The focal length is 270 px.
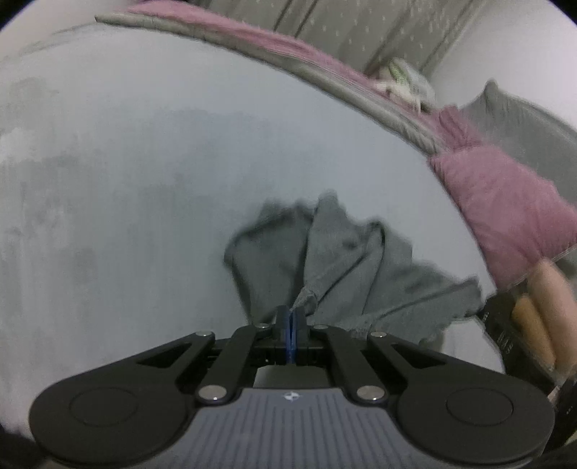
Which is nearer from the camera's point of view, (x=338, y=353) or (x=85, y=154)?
(x=338, y=353)

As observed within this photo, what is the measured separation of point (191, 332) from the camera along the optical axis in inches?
8.64

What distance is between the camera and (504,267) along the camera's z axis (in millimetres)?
581

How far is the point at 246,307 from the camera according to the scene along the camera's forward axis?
26.0 cm

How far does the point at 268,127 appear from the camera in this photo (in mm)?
518

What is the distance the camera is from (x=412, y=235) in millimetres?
514

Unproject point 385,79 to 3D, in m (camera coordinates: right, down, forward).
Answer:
(0.780, -1.419, 1.807)

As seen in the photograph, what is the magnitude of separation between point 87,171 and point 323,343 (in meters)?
0.34

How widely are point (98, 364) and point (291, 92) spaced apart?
85.5 centimetres

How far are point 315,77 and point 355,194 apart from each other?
0.69 metres

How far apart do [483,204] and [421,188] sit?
0.762 feet

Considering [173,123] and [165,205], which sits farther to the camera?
[173,123]

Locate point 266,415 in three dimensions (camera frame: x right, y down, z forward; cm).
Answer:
(-0.6, 3.7, 5.2)

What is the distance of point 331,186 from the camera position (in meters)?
0.48

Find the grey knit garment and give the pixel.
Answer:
[346,260]

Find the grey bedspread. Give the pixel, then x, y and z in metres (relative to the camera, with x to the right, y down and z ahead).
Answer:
[126,202], at (-0.188, -0.054, 0.261)

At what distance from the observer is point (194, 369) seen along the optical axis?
0.07 metres

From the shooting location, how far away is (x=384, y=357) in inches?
3.11

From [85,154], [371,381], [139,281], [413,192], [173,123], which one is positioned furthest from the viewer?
[413,192]
